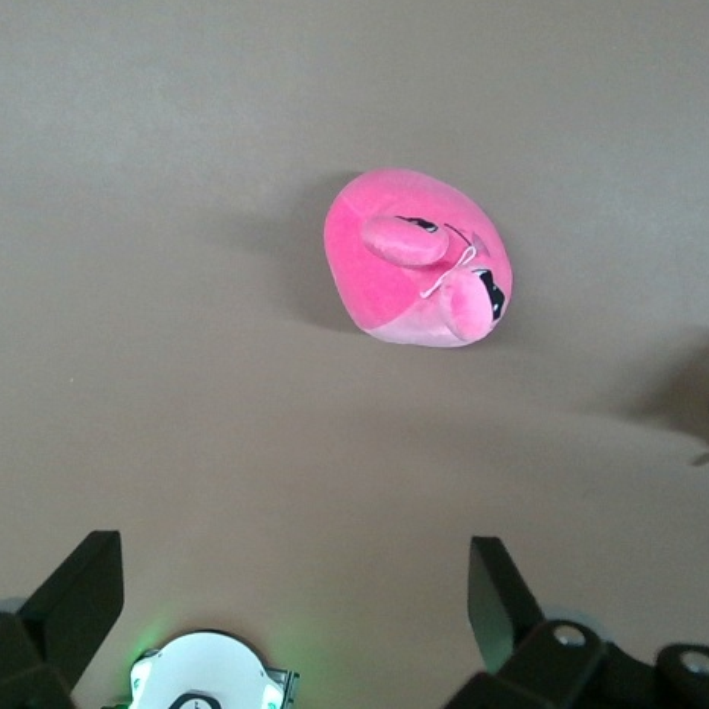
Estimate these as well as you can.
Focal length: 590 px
Relative to the camera, the glossy black eye at [483, 274] sits at a depth of 428 millimetres.
For the pink toy at [417, 259], the width is 153 millimetres.
